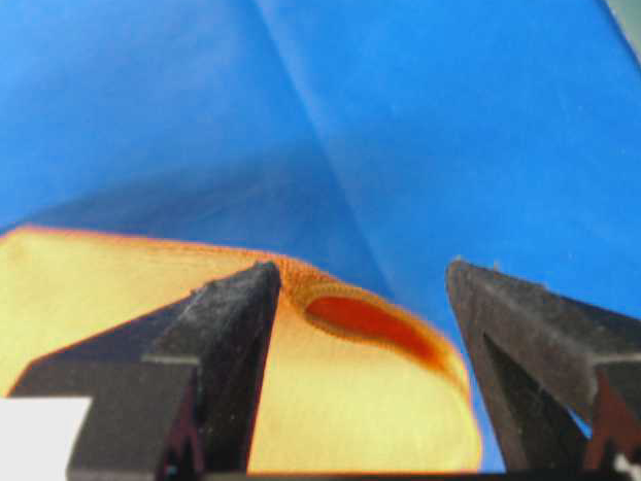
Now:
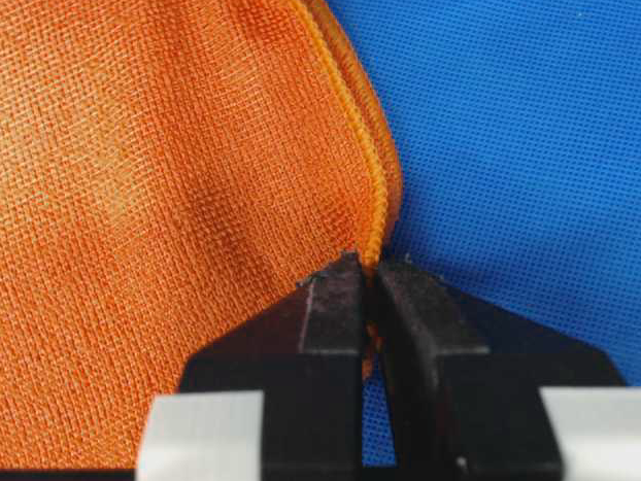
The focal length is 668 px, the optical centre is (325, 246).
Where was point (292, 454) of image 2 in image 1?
on the gripper
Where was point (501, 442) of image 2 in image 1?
on the gripper
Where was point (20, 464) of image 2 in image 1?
out of view
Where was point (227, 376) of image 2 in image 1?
on the gripper
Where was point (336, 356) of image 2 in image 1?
on the gripper
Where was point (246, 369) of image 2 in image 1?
on the gripper
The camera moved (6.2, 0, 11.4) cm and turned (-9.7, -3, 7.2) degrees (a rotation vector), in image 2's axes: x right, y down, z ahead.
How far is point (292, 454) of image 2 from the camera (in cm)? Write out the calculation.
In image 1: it moves with the camera, so can't triangulate
Depth ≈ 7.6 cm
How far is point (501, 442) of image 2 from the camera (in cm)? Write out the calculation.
In image 1: it moves with the camera, so can't triangulate
Depth ≈ 7.6 cm
